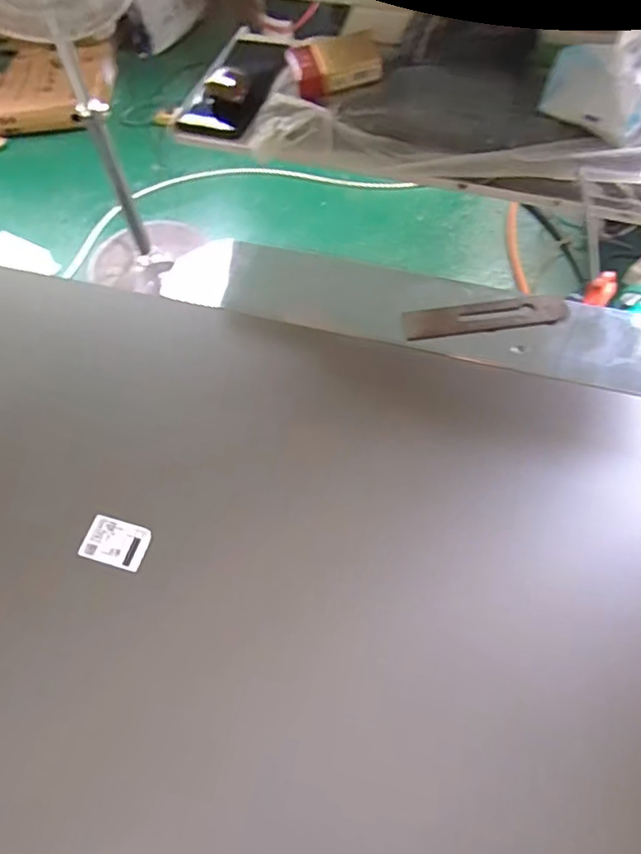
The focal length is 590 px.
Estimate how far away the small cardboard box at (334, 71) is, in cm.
62.2
